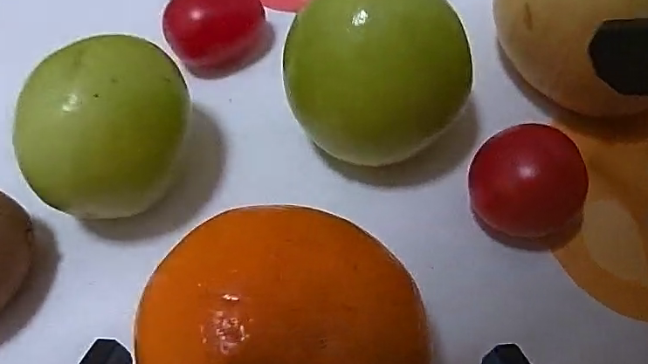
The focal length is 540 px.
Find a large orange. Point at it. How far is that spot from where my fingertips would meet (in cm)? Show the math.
Where the fingertips would meet: at (307, 348), depth ~ 13.1 cm
Large orange: at (282, 350), depth ~ 8.7 cm
Ahead = object depth - fingertip depth = 8.7 - 13.1 = -4.4 cm
Right of the fingertips ~ -0.4 cm
Down from the fingertips ~ -1.1 cm
Straight-line distance = sqrt(ahead**2 + right**2 + down**2) = sqrt((-4.4)**2 + (-0.4)**2 + (-1.1)**2) = 4.6 cm
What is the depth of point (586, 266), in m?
0.141
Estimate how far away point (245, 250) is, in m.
0.096
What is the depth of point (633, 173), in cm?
15.4
